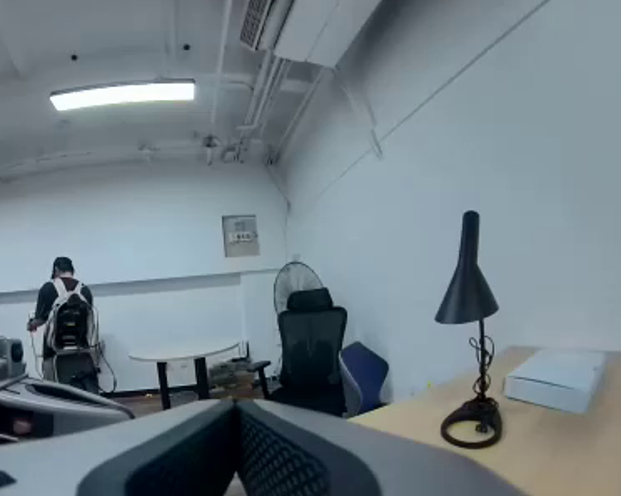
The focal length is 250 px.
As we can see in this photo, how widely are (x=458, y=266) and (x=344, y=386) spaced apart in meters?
0.81

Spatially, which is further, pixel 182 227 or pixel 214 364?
pixel 182 227

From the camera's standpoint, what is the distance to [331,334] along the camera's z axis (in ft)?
5.84

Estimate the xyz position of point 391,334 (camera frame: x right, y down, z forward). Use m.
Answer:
(0.631, 0.636, 1.875)

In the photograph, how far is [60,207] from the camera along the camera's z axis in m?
2.22

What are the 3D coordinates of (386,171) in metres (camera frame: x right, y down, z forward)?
(0.565, -0.560, 1.886)

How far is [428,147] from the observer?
154.0 centimetres

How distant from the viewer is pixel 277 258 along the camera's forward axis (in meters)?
3.35

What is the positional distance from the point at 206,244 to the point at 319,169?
162.7 centimetres

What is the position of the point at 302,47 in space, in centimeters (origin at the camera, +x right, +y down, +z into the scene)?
(2.4, -149.1, 168.2)

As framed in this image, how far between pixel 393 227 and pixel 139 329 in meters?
2.89

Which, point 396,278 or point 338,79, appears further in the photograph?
point 338,79

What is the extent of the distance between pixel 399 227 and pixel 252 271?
6.469ft

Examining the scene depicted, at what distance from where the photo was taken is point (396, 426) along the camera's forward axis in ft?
1.84

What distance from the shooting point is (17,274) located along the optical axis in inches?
70.58

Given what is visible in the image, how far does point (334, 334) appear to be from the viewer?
5.815ft

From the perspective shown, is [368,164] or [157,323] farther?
[157,323]

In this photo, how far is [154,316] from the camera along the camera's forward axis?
2.55 meters

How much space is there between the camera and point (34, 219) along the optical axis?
2020 mm

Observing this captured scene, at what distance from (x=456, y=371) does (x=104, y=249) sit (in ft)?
11.79

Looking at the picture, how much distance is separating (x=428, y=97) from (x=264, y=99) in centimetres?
164.7
